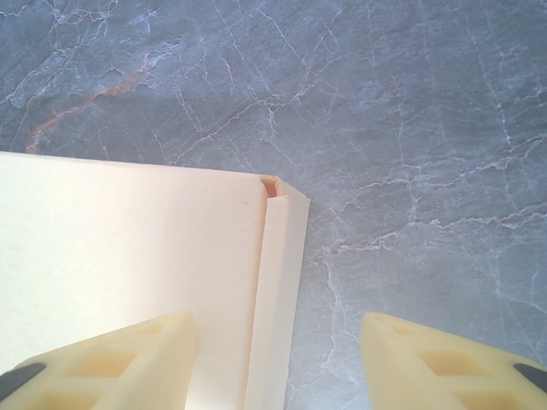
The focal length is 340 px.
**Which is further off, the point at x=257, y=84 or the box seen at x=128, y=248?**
The point at x=257, y=84.

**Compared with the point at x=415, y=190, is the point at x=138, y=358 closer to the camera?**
Yes.

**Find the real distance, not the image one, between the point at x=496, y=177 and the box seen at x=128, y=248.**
Around 0.119 m.

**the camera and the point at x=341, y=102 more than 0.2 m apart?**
No.

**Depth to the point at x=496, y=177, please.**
Around 0.108 m.

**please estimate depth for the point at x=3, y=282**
Around 0.114 m.

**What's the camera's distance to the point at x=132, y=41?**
Around 0.151 m.

